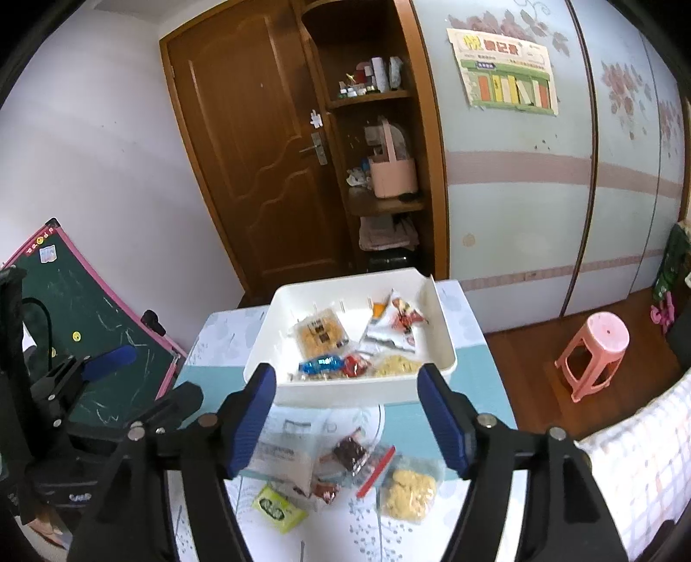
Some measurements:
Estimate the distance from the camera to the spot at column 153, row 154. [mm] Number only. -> 959
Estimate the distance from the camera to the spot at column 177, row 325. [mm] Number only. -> 1158
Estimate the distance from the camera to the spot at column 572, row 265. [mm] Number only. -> 939
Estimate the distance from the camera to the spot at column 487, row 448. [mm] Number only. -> 62
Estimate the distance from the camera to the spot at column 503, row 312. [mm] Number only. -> 1137
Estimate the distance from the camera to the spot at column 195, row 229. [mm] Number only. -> 1367
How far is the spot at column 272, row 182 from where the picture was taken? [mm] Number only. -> 1416
